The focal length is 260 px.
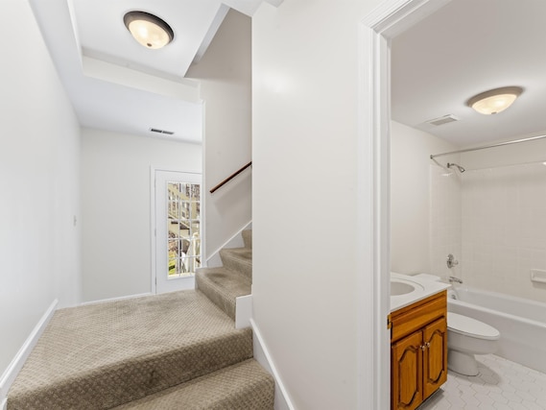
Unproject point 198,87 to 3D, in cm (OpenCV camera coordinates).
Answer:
(-76, -121, 271)

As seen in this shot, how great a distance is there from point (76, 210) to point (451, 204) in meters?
4.53

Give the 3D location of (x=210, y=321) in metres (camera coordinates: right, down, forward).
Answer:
(-0.42, 0.78, 1.78)

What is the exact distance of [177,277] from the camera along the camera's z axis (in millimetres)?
4060

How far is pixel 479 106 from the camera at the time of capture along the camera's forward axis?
6.86 ft

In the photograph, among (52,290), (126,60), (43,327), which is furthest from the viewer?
(126,60)

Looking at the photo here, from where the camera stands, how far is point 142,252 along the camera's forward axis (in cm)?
381

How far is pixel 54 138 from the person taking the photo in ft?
6.67

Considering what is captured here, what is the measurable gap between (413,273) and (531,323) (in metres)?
0.99

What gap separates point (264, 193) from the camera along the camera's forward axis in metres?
1.58

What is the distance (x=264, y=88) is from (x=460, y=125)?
2.40 m

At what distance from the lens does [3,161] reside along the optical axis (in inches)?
45.5

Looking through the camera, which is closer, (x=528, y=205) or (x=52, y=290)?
(x=52, y=290)

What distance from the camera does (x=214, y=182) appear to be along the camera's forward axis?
2727mm

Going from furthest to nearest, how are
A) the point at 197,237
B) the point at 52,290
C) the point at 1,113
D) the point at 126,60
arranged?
the point at 197,237 → the point at 126,60 → the point at 52,290 → the point at 1,113

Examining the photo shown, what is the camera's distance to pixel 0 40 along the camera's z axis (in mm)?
1115

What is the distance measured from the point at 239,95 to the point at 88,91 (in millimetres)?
1409

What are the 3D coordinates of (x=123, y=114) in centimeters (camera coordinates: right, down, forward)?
(-169, -102, 302)

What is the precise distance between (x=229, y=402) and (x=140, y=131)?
11.2 feet

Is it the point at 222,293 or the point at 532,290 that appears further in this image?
the point at 532,290

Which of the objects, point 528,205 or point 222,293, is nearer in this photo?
point 222,293

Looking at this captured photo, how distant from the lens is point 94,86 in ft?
7.86

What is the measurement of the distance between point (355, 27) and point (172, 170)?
3592mm
